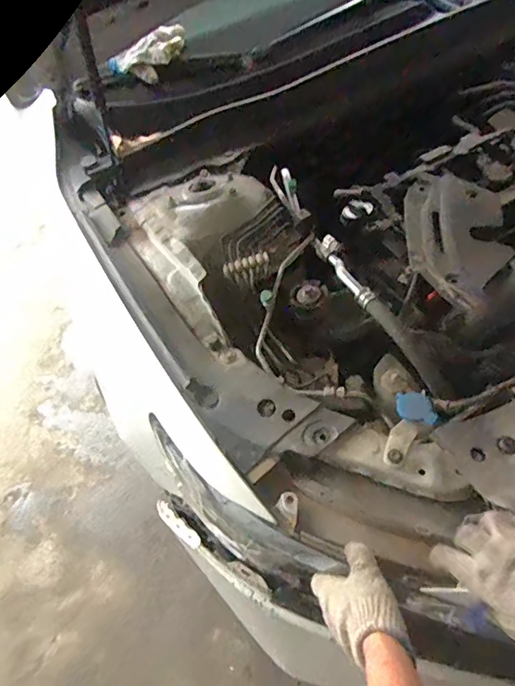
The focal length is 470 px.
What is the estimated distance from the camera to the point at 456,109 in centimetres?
98.1

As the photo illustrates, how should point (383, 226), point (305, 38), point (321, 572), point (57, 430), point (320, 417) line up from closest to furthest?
point (321, 572)
point (320, 417)
point (383, 226)
point (305, 38)
point (57, 430)

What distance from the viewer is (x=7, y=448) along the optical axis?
166.1cm

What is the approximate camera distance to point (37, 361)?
6.050ft

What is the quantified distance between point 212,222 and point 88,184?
0.307 meters

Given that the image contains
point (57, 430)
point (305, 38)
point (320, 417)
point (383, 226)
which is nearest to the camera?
point (320, 417)

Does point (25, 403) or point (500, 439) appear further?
point (25, 403)

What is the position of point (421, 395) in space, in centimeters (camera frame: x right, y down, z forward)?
(22.8, 7.3, 65.4)

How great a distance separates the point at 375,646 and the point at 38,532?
1.311 meters

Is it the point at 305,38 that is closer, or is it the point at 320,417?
the point at 320,417

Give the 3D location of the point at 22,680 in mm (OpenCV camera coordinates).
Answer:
(-598, 858, 1196)

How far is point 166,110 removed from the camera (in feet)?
3.515

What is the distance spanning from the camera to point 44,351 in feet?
6.069

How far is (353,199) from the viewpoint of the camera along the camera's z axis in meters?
0.865

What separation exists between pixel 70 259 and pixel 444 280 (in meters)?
1.795

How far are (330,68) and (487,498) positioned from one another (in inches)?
35.93

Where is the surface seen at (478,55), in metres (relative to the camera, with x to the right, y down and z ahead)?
(0.484, -0.630, 1.031)

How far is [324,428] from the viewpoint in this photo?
0.618 m

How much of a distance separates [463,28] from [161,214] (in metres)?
0.806

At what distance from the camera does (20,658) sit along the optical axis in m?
1.219

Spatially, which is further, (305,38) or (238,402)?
(305,38)

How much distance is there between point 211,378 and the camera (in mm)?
673

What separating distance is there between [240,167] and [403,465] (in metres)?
0.655
